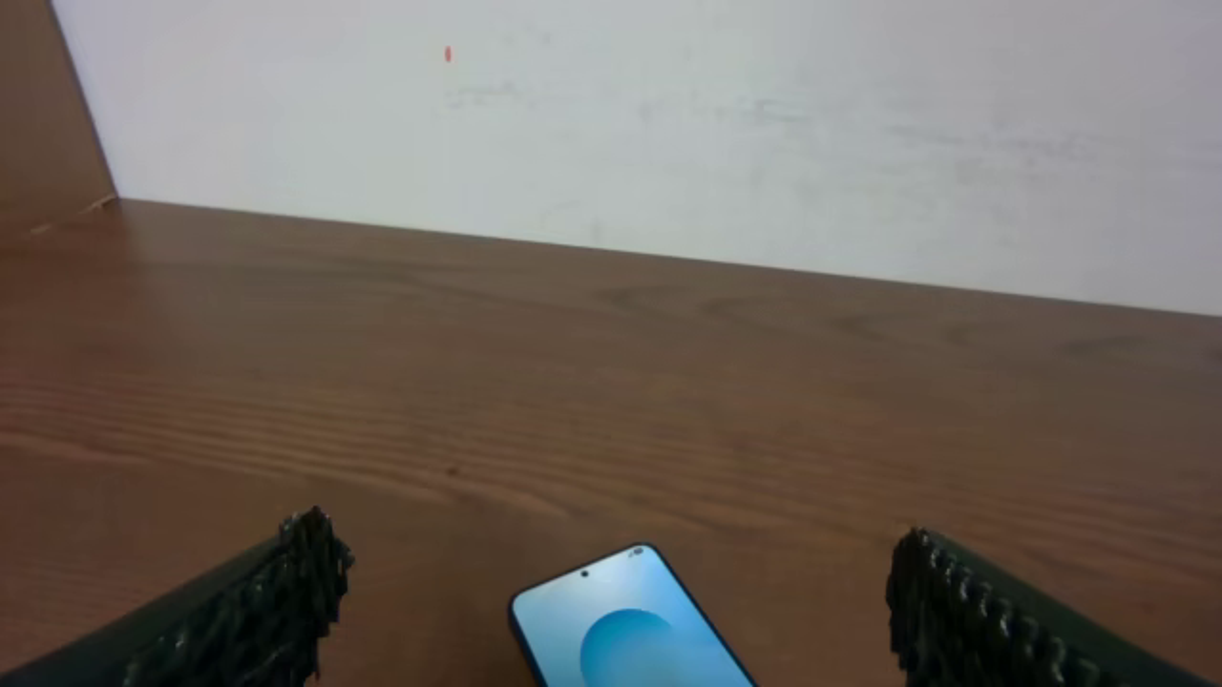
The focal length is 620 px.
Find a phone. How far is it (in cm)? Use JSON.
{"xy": [613, 628], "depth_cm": 25.9}
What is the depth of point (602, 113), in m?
0.553
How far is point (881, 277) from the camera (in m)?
0.617
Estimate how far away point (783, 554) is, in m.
0.311
